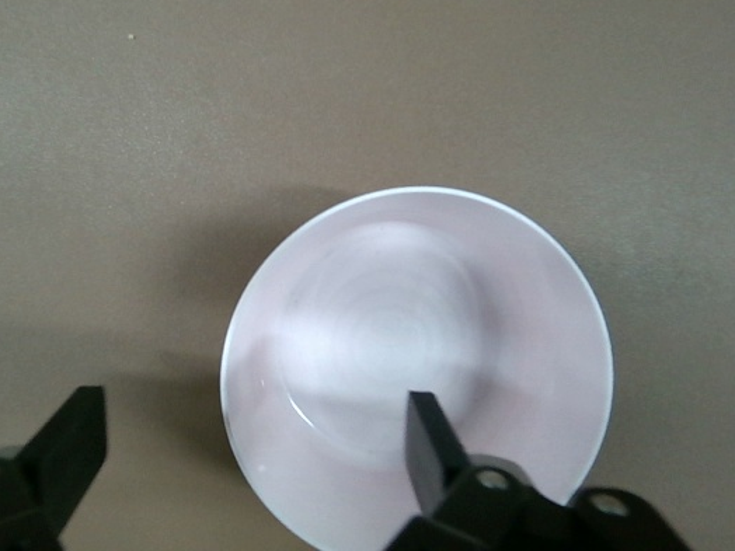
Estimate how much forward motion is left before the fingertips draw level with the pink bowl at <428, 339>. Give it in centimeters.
4.1 centimeters

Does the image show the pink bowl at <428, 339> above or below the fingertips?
above

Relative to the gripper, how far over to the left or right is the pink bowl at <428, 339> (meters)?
right 0.062 meters

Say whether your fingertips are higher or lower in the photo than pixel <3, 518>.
higher

